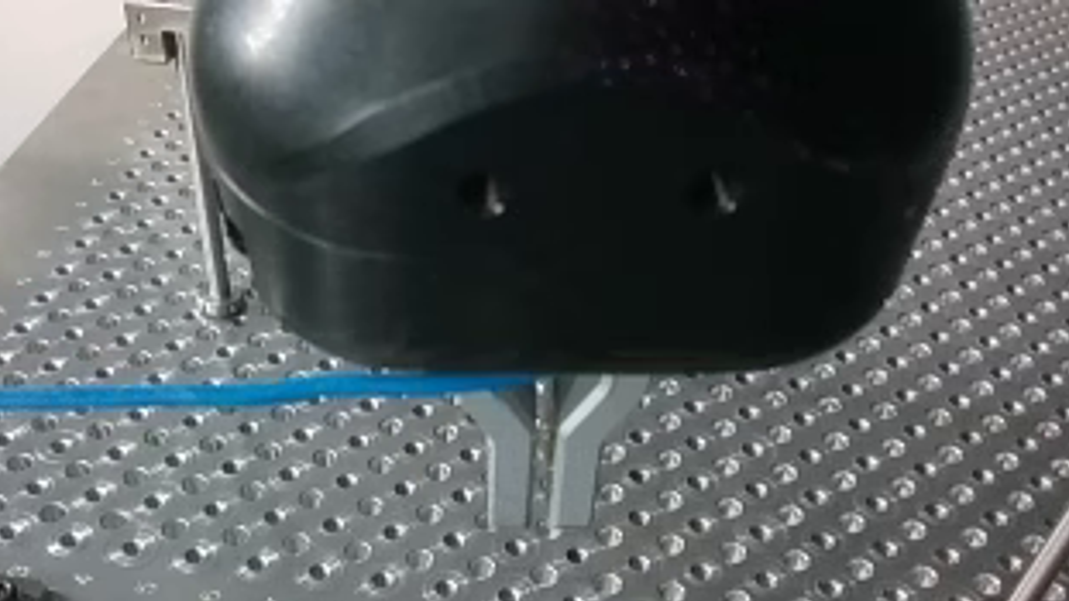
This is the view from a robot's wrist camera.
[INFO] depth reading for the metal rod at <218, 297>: 41.9 cm
